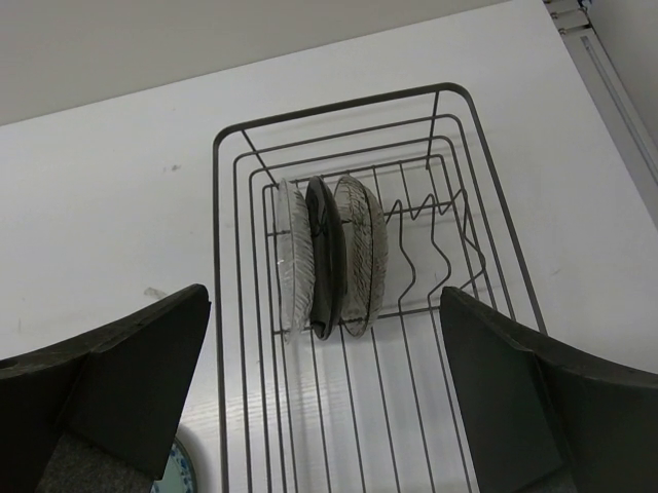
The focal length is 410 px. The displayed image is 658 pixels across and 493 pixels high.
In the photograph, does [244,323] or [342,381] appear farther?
[244,323]

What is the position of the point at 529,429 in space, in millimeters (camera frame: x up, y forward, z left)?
(-37, 79, -38)

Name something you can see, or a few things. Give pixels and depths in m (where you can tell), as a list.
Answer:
- clear plate (295,257)
- rack (339,108): 0.388 m

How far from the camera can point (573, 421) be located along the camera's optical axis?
64mm

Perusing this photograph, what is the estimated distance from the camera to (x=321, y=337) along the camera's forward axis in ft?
1.171

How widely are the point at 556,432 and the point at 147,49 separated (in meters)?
0.604

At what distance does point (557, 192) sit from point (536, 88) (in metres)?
0.142

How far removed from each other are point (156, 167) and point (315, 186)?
0.290 meters

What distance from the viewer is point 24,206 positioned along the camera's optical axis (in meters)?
0.540

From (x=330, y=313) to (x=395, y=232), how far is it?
0.153m

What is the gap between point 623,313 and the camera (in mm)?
393

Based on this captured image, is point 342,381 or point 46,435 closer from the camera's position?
point 46,435

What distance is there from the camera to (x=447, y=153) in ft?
1.558

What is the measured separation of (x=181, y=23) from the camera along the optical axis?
49.3 centimetres

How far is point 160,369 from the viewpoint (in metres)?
0.111

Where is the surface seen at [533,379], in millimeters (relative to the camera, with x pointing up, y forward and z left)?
(-26, 77, -37)

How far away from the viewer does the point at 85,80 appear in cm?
54.5

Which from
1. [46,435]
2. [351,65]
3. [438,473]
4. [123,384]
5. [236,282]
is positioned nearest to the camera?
[46,435]
